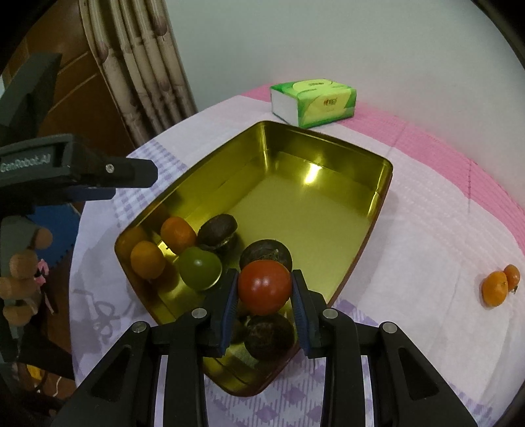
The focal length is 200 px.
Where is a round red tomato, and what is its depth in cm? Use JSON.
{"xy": [265, 280], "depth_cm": 9.9}
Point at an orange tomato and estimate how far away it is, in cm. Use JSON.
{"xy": [177, 233], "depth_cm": 16.7}
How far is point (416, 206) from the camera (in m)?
0.187
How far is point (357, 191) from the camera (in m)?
0.208
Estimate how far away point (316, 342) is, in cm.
6.5
